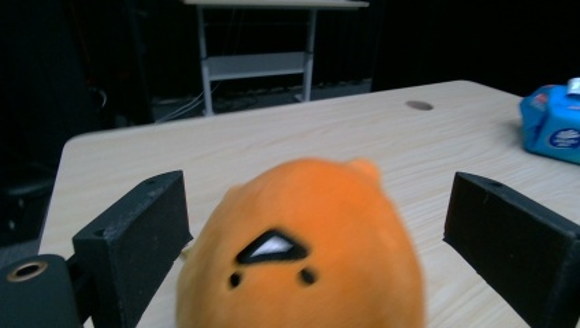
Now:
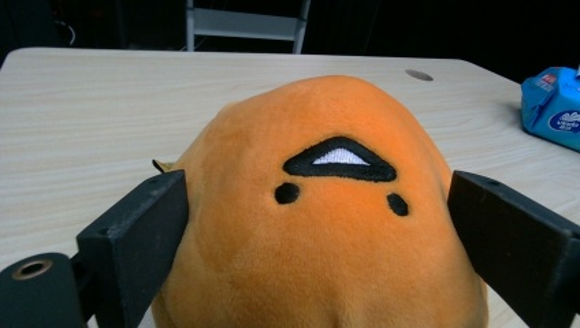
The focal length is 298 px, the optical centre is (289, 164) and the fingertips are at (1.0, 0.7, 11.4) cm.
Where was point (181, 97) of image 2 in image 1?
[204, 164]
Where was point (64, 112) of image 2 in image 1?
[113, 193]
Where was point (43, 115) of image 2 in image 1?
[97, 198]
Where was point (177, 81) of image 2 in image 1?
[199, 148]
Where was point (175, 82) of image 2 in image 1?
[198, 150]
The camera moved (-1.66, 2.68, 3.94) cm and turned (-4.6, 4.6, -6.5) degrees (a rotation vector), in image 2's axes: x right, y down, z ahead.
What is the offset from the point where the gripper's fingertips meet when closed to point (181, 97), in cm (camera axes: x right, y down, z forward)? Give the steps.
In image 1: (204, 164)
Lens distortion: small
With the camera's turn undone = (204, 164) rotated by (4.6, -4.6, 6.5) degrees = (179, 128)
Shift in y = 128 - 97 = 31 px
Pixels from centre = 128 - 164 = -36 px
Depth = (focal length · move down - pixels from centre · move ahead) / shift = (298 · 2.68 - (-36) · 3.94) / 31 = (798.64 - (-141.84)) / 31 = 940.48 / 31 = 30.3 cm
Right of the camera = (x - centre x) · depth / focal length = (181 - 289) · 30.3 / 298 = -11.0 cm
Down from the camera = (y - centre y) · depth / focal length = (97 - 164) · 30.3 / 298 = -6.8 cm
Offset = (right, down, depth) - fingertips = (-11.0, -6.8, 30.3) - (1.0, 0.7, 11.4) = (-12.0, -7.5, 18.9) cm
Is that point where the fingertips would close? no
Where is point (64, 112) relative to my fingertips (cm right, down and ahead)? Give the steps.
In image 1: (113, 193)
Lens distortion: small
With the camera's turn undone = (113, 193) rotated by (4.6, -4.6, 6.5) degrees = (79, 147)
Shift in y = 147 - 112 = 35 px
Pixels from centre = 147 - 164 = -17 px
Depth = (focal length · move down - pixels from centre · move ahead) / shift = (298 · 2.68 - (-17) · 3.94) / 35 = (798.64 - (-66.98)) / 35 = 865.62 / 35 = 24.7 cm
Right of the camera ≈ -18.9 cm
Down from the camera ≈ -4.3 cm
Offset = (right, down, depth) - fingertips = (-18.9, -4.3, 24.7) - (1.0, 0.7, 11.4) = (-19.9, -5.0, 13.3) cm
Is that point where the fingertips would close? no
